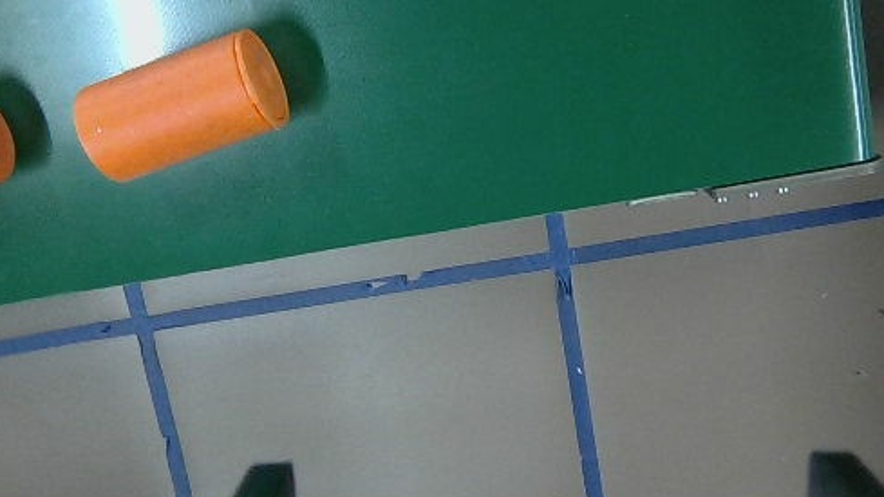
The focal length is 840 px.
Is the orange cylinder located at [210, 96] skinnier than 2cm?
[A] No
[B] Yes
A

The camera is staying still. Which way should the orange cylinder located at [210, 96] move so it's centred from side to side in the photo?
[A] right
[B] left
A

